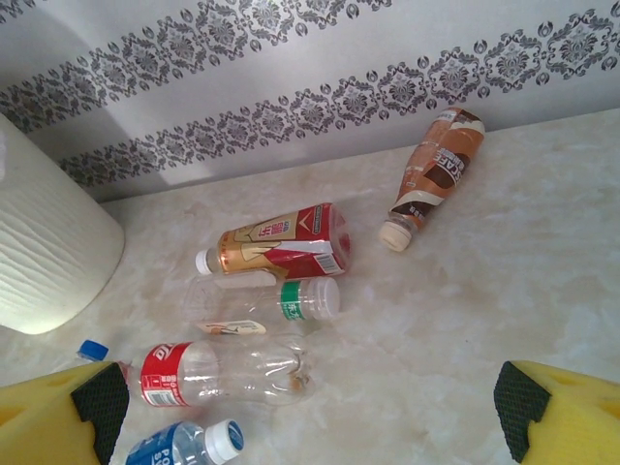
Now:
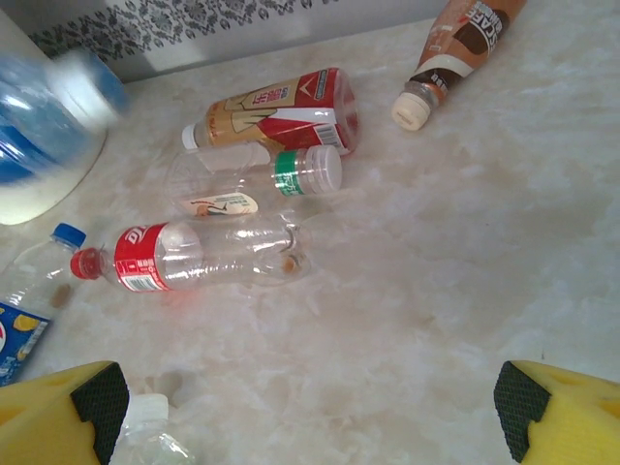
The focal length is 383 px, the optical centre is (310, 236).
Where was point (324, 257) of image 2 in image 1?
[327, 371]
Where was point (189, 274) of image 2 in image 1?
[207, 393]
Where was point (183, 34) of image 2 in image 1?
[194, 157]
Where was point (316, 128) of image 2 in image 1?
[315, 256]
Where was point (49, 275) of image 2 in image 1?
hidden
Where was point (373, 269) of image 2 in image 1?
[371, 384]
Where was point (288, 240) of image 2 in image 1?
[295, 362]
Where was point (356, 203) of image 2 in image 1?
[353, 320]
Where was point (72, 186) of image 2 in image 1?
[92, 296]
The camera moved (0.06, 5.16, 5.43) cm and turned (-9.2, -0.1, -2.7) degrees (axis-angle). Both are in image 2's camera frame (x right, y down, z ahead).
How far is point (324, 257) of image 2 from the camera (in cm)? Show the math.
Match in image 1: (327, 371)
Lens distortion: small
Corrected for the turn = (327, 371) rotated by (9.2, 0.1, 2.7) degrees = (322, 306)
Disparity in y = 306 - 257 = 49 px
Pixels from centre = 306 - 236 = 70 px
Depth = (focal length * move down - pixels from centre * move ahead) / disparity = (383 * 5.16 - 70 * 5.43) / 49 = (1976.28 - 380.1) / 49 = 1596.18 / 49 = 32.6 cm
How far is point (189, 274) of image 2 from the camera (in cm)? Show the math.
Match in image 1: (207, 393)
Lens distortion: small
Corrected for the turn = (207, 393) rotated by (9.2, 0.1, 2.7) degrees = (207, 320)
Disparity in y = 320 - 274 = 46 px
Pixels from centre = 320 - 236 = 84 px
Depth = (focal length * move down - pixels from centre * move ahead) / disparity = (383 * 5.16 - 84 * 5.43) / 46 = (1976.28 - 456.12) / 46 = 1520.16 / 46 = 33.0 cm
